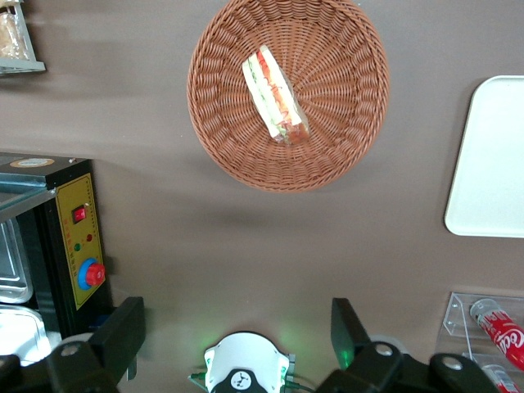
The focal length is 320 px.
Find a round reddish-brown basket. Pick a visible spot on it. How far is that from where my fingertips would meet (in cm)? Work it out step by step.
Where the fingertips would meet: pixel (240, 302), depth: about 16.3 cm
Round reddish-brown basket: pixel (220, 139), depth: about 51.9 cm
Forward = object depth - fingertip depth = 51.9 - 16.3 = 35.6 cm
Right of the fingertips: about -5.9 cm
Down from the fingertips: about -15.2 cm
Total distance = sqrt(forward^2 + right^2 + down^2) = sqrt(35.6^2 + (-5.9)^2 + (-15.2)^2) = 39.2 cm
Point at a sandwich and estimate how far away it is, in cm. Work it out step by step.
Pixel: (273, 97)
Edges: (254, 105), (291, 87)
Apparent size = sqrt((291 - 254)^2 + (105 - 87)^2) = 41 px
Real size: about 5.4 cm
Depth = focal length * real size / apparent size = 320 * 5.4 / 41 = 42.1 cm
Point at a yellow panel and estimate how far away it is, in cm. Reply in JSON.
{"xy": [78, 237], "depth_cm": 55.9}
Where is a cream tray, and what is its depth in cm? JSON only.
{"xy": [492, 164], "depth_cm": 52.7}
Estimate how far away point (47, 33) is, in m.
0.512
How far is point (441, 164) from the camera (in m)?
0.534
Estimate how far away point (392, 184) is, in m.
0.553
